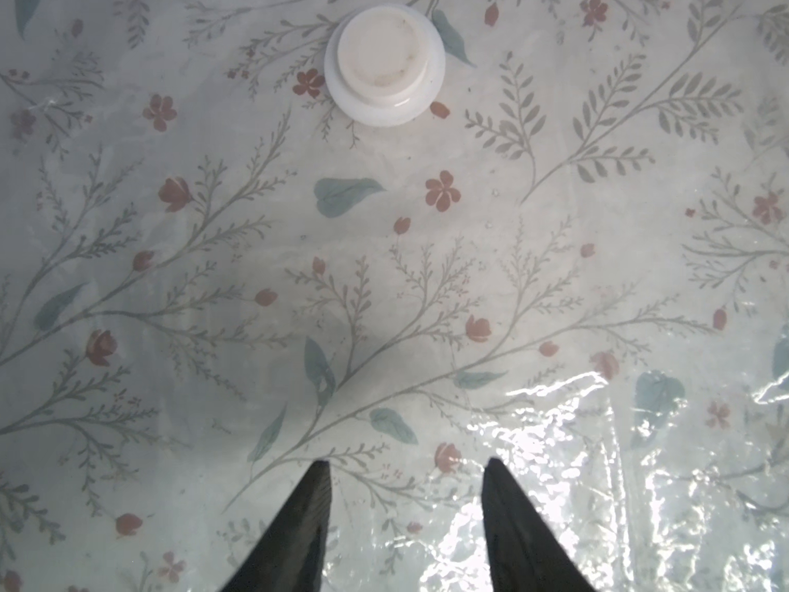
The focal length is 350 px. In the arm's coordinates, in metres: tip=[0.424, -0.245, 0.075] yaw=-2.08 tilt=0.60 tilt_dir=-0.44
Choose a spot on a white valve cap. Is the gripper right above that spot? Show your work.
White valve cap: pixel (384, 65)
Spot straight below the gripper: (410, 420)
Error right in the picture ≈ -0.008 m
Error up in the picture ≈ 0.142 m
Picture right, in the arm's axes = (cos(yaw), sin(yaw)) = (cos(-2.08), sin(-2.08)) = (-0.487, -0.873)
Picture up, in the arm's axes = (-sin(yaw), cos(yaw)) = (0.873, -0.487)
Move = error right · picture right + error up · picture up = -0.008 · (-0.487, -0.873) + 0.142 · (0.873, -0.487) = (0.128, -0.062) m
Goal = tip + move = (0.424, -0.245) + (0.128, -0.062) = (0.552, -0.307) m
Distance to move = √(0.128² + (-0.062)²) = 0.142 m
Lined up (within 0.02 m)? 0.142 ≥ 0.02, so no
